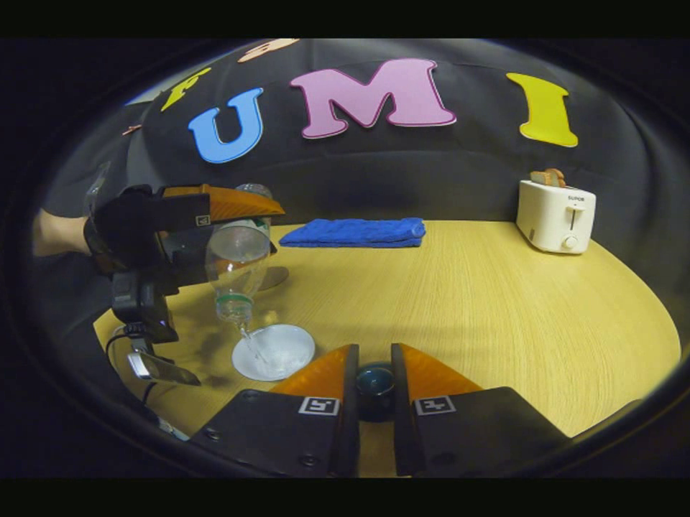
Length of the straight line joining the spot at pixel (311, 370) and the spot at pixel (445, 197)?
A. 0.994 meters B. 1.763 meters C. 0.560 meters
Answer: C
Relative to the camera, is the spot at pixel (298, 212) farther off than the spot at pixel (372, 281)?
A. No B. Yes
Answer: B
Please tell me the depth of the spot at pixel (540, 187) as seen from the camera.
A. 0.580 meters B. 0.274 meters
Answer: B
